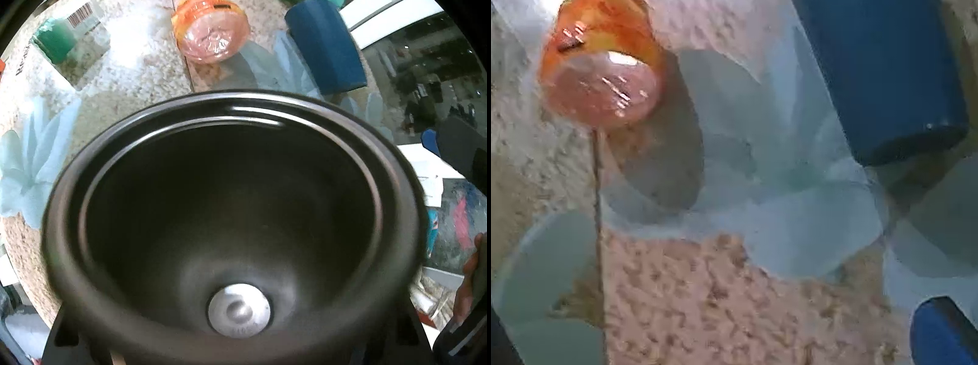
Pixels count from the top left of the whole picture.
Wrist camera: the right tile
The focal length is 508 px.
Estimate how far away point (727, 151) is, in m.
0.26
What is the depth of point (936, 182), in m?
0.22
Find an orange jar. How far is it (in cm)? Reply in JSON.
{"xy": [608, 67], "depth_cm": 23.6}
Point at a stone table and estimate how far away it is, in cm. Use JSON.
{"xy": [740, 338], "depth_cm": 23.2}
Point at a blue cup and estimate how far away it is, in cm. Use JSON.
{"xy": [872, 26], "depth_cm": 19.0}
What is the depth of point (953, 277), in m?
0.21
